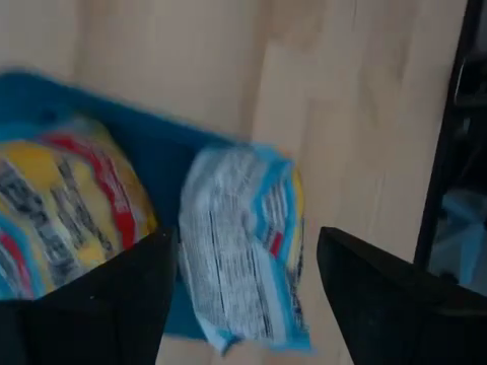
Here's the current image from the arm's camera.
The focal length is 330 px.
- Would the packet at (24, 193) sit on the left once the photo is rotated through 180 degrees?
- No
- Would nudging the camera leftward bring the packet at (24, 193) closer to the middle of the view?
- Yes
